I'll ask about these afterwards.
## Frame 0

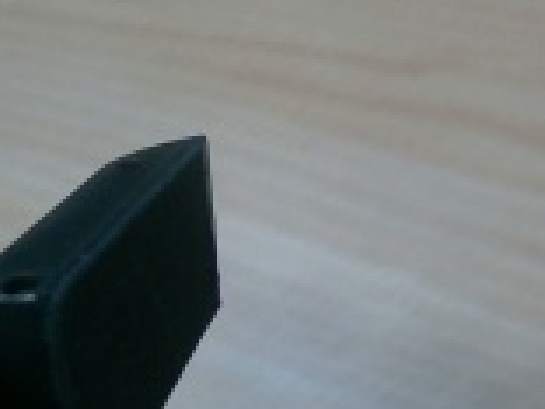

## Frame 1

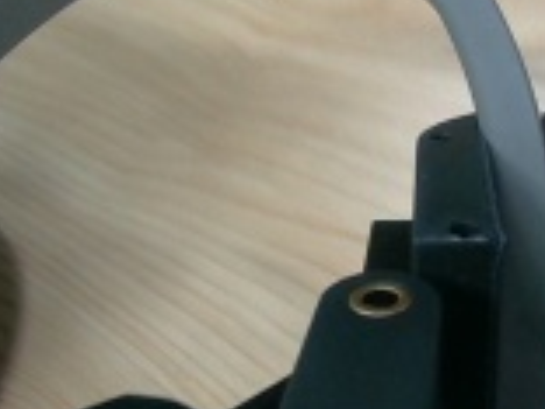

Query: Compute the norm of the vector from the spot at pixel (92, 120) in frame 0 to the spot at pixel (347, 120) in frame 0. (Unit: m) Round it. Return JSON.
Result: {"value_m": 0.06}
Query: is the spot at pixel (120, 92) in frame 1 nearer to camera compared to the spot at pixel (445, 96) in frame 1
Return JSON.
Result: {"value": false}
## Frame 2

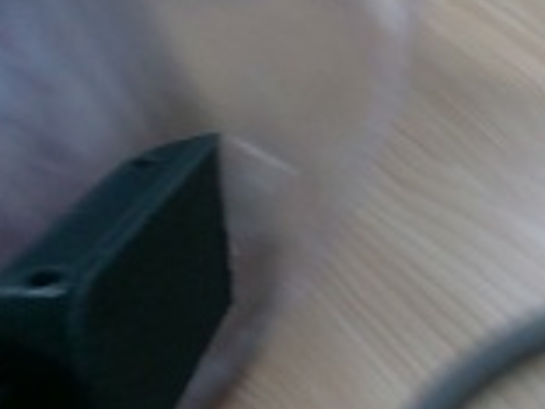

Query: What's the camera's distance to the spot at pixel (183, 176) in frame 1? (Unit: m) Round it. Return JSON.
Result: {"value_m": 0.33}
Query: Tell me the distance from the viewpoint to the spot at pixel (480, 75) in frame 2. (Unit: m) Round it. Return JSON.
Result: {"value_m": 0.34}
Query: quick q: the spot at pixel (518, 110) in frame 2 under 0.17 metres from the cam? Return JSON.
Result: {"value": false}
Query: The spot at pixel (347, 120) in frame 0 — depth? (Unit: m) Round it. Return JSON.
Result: {"value_m": 0.18}
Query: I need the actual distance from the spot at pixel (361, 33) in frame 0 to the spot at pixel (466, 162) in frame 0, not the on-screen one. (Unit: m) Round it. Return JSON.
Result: {"value_m": 0.06}
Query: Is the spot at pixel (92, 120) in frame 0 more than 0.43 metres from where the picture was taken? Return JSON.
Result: {"value": false}
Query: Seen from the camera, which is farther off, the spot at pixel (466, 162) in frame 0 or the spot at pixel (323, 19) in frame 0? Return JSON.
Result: {"value": "spot at pixel (323, 19) in frame 0"}
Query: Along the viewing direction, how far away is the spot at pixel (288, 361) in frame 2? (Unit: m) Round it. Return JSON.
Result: {"value_m": 0.29}
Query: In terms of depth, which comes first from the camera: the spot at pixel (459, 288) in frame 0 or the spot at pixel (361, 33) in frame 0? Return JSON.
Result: {"value": "spot at pixel (459, 288) in frame 0"}
